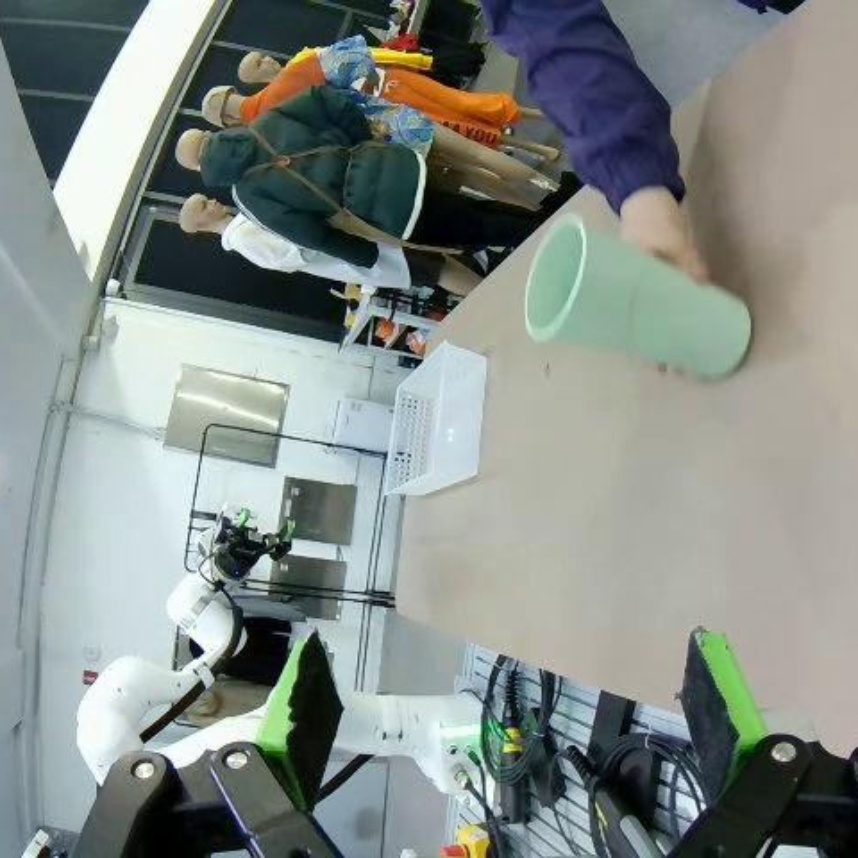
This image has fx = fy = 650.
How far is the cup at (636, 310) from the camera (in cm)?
46.2
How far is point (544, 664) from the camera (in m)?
0.68
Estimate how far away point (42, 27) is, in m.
3.29
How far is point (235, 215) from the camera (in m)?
2.40
